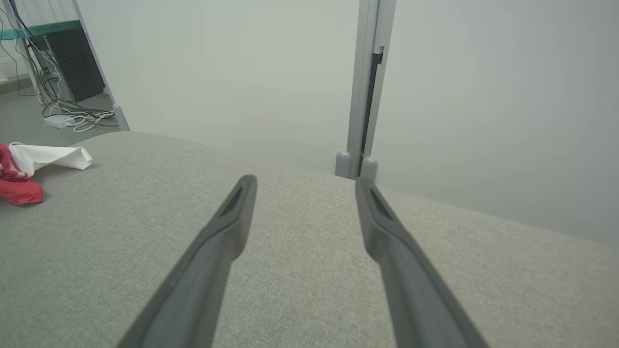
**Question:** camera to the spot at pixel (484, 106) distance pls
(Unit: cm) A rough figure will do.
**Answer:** 47 cm

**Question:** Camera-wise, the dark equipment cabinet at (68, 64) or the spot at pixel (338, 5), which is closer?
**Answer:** The spot at pixel (338, 5)

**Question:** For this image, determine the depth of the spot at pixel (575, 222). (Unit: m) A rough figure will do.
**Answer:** 0.50 m

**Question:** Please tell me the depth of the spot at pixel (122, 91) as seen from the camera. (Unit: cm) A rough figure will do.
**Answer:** 94 cm

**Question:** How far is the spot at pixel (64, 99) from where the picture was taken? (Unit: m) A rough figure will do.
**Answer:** 1.66 m

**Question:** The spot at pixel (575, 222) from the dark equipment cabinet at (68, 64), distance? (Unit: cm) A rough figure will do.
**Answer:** 253 cm

